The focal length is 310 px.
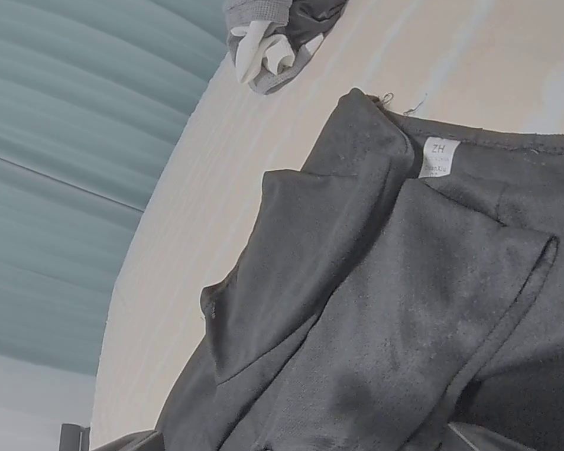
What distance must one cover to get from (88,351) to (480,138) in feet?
8.98

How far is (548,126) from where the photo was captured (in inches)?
3.91

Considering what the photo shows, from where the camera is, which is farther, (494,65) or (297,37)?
(297,37)

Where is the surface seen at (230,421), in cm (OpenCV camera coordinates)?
(-3.8, 13.6, 18.6)

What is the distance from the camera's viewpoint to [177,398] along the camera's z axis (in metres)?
0.27

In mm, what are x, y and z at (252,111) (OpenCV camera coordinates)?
(-44, -171, 454)

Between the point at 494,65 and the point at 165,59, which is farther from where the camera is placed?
the point at 165,59

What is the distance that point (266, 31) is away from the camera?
334 mm

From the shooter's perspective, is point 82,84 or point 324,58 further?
point 82,84

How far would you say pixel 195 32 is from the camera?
133.9cm

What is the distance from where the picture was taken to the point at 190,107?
1512 millimetres

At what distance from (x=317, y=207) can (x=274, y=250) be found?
1.82 inches

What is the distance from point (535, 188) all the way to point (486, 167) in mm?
28

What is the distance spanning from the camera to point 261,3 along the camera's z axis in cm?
30.2

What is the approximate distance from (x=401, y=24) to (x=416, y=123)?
126 mm

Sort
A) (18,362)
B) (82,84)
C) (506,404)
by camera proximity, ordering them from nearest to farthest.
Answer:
(506,404) → (82,84) → (18,362)

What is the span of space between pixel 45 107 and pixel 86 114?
21.5cm

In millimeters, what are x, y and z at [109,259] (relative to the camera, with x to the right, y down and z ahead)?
(-1077, 180, 1759)

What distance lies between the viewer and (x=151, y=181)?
5.365 ft

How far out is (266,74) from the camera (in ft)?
1.26

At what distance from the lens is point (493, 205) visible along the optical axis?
9.8 cm

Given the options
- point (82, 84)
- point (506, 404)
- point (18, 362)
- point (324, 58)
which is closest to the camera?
point (506, 404)

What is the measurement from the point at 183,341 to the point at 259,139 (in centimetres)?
25.8
